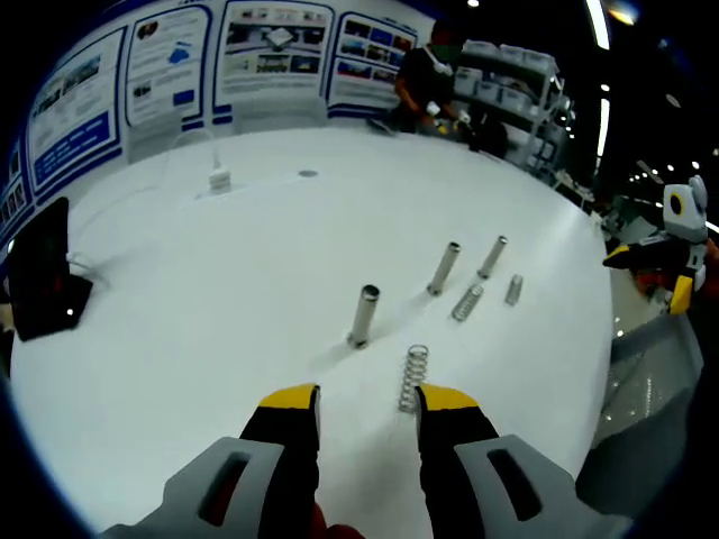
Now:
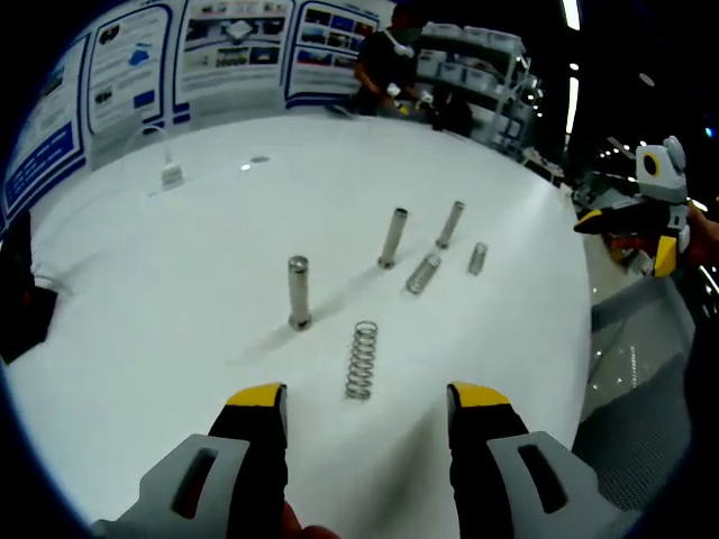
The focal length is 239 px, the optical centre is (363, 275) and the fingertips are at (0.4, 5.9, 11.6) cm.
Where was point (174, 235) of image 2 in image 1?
[225, 243]
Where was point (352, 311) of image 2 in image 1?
[404, 334]
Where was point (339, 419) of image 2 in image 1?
[391, 432]
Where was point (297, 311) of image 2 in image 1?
[358, 331]
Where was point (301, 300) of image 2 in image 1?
[365, 323]
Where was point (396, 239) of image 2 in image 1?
[446, 270]
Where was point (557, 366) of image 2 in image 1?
[572, 397]
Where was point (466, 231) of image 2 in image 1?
[505, 262]
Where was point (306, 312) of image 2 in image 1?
[366, 333]
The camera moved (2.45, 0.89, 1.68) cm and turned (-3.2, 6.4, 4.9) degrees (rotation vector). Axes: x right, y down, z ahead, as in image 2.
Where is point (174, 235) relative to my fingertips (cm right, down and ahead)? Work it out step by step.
Same point in image 1: (225, 243)
Lens distortion: too large to triangulate
Depth ≈ 20.5 cm
Right of the camera ≈ -21.3 cm
Down from the camera ≈ -4.5 cm
From the fingertips = (right, down, depth) − fingertips = (-21.3, -4.5, 20.5) − (0.4, 5.9, 11.6) = (-21.7, -10.4, 8.9) cm
Would the fingertips close on that exact spot? no
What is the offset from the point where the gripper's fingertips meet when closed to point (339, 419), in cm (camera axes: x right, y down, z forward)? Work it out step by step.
Same point in image 1: (391, 432)
Lens distortion: too large to triangulate
Depth ≈ 12.2 cm
Right of the camera ≈ -1.4 cm
Down from the camera ≈ 8.5 cm
From the fingertips = (right, down, depth) − fingertips = (-1.4, 8.5, 12.2) − (0.4, 5.9, 11.6) = (-1.8, 2.6, 0.6) cm
Would the fingertips close on that exact spot? no
